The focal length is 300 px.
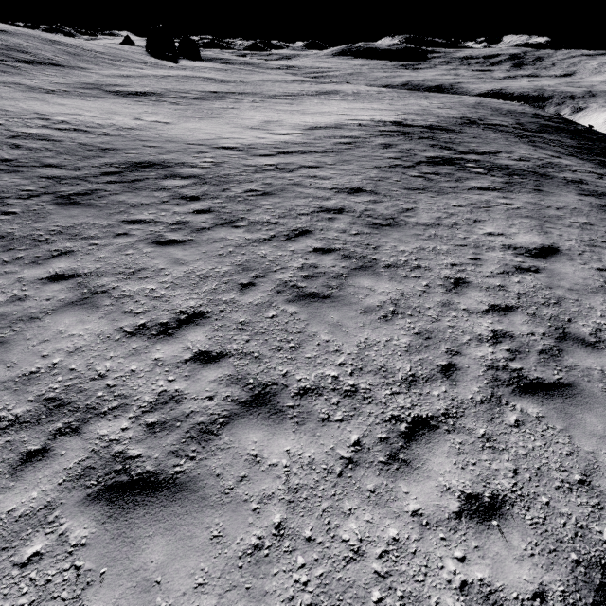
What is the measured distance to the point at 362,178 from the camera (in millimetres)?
12344

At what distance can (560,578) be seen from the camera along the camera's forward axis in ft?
9.77

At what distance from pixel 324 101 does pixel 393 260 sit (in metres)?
30.5

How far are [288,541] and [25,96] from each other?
30884 millimetres

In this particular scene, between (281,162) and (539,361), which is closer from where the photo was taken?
(539,361)

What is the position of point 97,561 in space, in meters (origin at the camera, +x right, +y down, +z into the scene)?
(-1.98, 2.50, 2.92)

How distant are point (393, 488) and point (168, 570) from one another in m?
2.46

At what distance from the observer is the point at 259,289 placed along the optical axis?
6352 millimetres

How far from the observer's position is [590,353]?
17.7 feet

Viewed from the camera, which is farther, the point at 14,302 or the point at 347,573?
the point at 14,302

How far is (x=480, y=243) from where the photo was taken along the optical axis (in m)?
8.53

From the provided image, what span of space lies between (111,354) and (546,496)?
6234mm

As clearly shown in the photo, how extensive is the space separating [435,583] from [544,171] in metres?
20.5

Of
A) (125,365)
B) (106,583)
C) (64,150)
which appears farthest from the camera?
(64,150)

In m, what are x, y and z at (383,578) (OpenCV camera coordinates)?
(0.78, 2.65, 2.92)

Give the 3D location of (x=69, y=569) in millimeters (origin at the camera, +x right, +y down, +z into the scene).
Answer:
(-2212, 2526, 2871)

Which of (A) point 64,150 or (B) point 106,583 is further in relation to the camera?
(A) point 64,150

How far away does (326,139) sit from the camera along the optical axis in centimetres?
1752

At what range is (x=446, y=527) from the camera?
3256 mm

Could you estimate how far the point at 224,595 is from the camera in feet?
9.12

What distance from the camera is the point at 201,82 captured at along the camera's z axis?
3762 centimetres

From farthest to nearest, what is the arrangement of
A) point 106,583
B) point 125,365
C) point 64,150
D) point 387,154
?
point 387,154 > point 64,150 > point 125,365 > point 106,583

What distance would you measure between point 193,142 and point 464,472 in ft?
57.0
